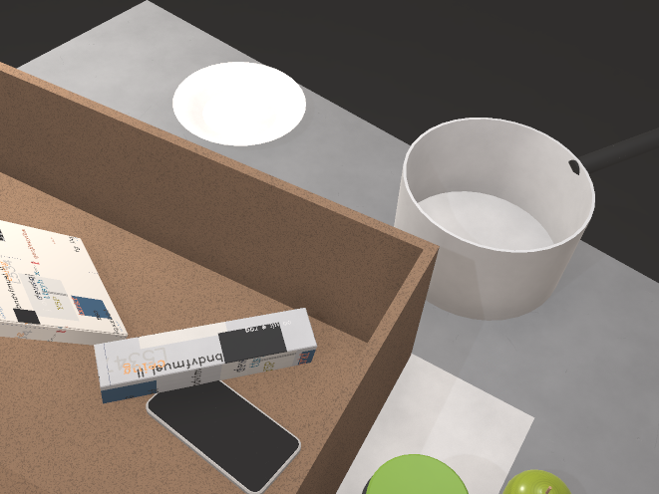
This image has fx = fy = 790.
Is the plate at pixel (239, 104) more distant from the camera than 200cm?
no
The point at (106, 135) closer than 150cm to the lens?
yes
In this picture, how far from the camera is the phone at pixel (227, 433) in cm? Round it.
72cm
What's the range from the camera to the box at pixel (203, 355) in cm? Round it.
73cm
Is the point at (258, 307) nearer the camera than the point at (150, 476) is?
no
